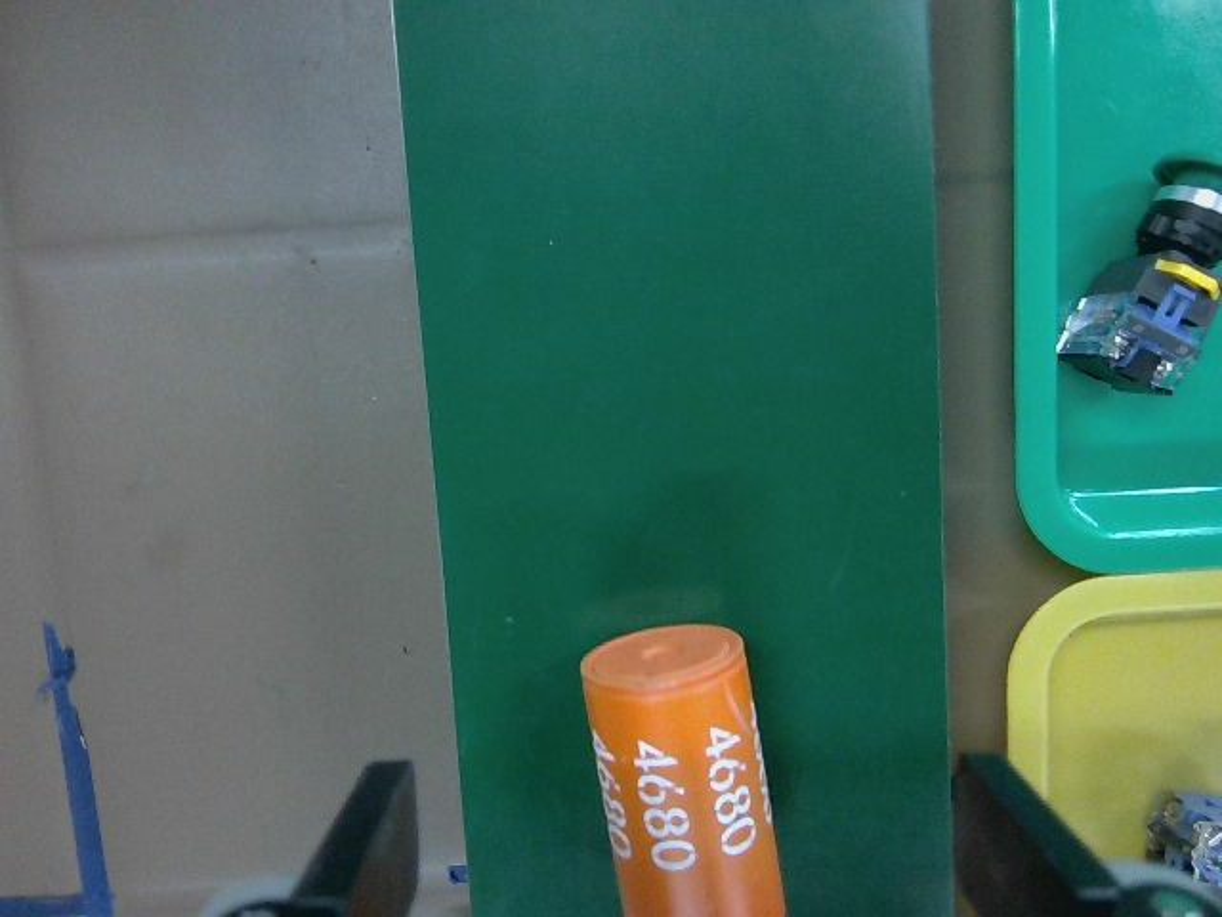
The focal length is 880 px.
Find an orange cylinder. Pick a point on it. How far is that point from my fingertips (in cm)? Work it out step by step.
Where the fingertips would meet: at (682, 784), depth ≈ 16.0 cm
Orange cylinder: at (669, 688), depth ≈ 21.2 cm
Ahead = object depth − fingertip depth = 21.2 − 16.0 = 5.2 cm
Right of the fingertips ≈ 0.0 cm
Down from the fingertips ≈ -0.3 cm
Total distance = √(ahead² + right² + down²) = √(5.2² + 0.0² + (-0.3)²) = 5.2 cm
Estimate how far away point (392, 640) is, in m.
0.336
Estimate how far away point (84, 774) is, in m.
0.339
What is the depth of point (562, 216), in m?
0.246
